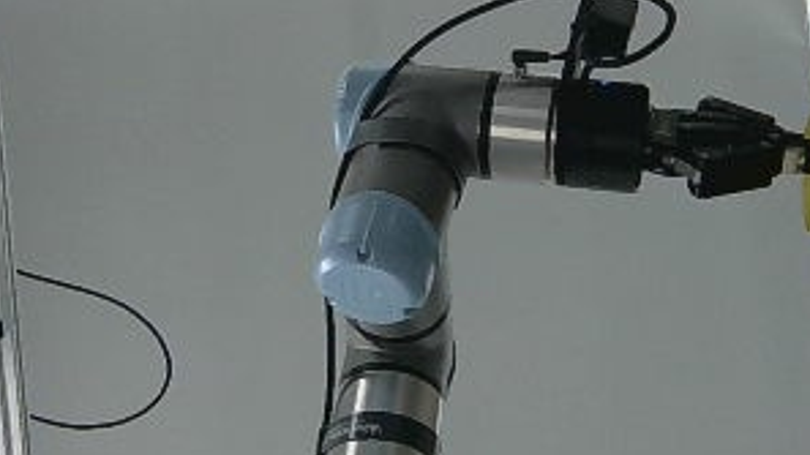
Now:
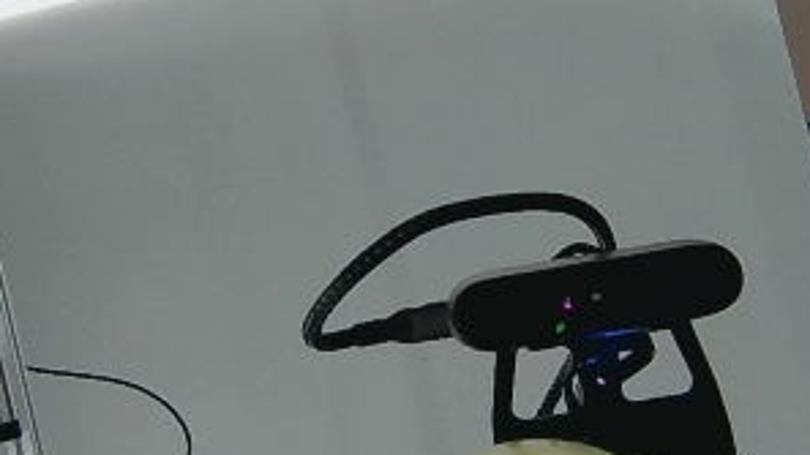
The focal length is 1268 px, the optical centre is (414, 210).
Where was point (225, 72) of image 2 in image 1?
[242, 11]
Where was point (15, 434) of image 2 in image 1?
out of view
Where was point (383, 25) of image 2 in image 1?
out of view
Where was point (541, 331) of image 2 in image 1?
moved
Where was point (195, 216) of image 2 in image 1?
[192, 151]
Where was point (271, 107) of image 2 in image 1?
[284, 53]
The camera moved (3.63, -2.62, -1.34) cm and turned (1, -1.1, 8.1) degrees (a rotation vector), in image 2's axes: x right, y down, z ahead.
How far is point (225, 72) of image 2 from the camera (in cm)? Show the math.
In image 1: (242, 11)
Lens distortion: small
With the camera's turn undone = (242, 11) rotated by (-1, 1.1, -8.1) degrees = (242, 58)
Parallax in x = 242 - 225 = 17 px
Pixels from centre = 242 - 414 = -172 px
Depth = (focal length * move right - pixels from centre * move ahead) / parallax = (1268 * 3.63 - (-172) * (-1.34)) / 17 = (4602.84 - 230.48) / 17 = 4372.36 / 17 = 257.2 cm
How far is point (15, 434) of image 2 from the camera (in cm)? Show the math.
In image 1: out of view, so can't triangulate
Depth by eye: about 139.2 cm
